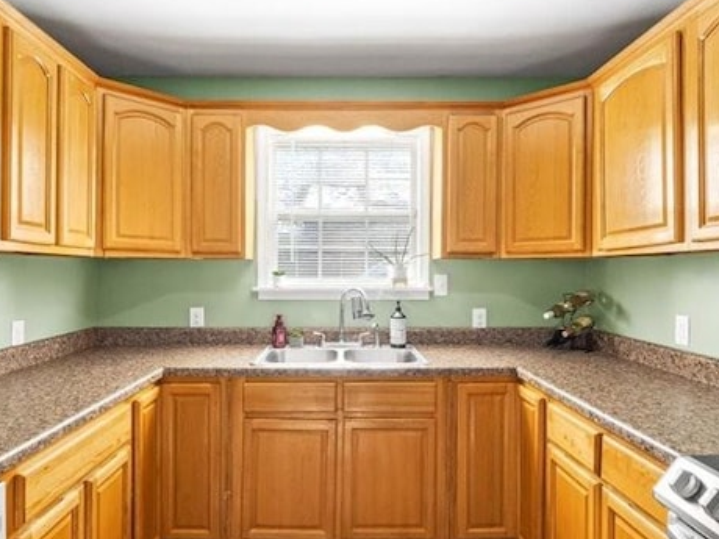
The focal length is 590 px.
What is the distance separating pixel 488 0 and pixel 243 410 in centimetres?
202

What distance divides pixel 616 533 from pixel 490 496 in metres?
0.91

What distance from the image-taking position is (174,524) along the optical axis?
2.55 meters

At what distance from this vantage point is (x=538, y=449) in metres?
2.37

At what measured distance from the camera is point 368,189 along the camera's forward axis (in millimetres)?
3380

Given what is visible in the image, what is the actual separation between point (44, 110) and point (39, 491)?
4.62 feet

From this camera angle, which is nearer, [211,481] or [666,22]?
[666,22]

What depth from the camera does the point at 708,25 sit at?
1.83m

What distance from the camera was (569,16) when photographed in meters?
2.57

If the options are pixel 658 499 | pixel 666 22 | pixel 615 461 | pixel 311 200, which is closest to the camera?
pixel 658 499

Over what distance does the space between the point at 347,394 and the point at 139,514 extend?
97cm

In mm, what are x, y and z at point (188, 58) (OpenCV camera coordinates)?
(-877, -1079, 3000)

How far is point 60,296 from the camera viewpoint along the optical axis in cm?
284

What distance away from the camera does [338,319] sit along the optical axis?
3.26 meters

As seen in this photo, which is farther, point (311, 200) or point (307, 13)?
point (311, 200)

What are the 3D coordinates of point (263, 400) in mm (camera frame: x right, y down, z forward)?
(-425, 580, 2571)

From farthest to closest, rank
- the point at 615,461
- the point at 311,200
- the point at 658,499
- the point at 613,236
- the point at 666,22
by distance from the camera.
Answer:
the point at 311,200 > the point at 613,236 > the point at 666,22 > the point at 615,461 > the point at 658,499

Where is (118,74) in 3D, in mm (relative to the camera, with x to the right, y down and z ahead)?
(-1334, -1078, 3231)

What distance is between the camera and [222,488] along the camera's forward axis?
2.56 metres

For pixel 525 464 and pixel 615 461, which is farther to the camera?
pixel 525 464

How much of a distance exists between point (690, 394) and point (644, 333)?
0.72 m

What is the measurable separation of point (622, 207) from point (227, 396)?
1.85m

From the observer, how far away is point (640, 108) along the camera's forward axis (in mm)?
2248
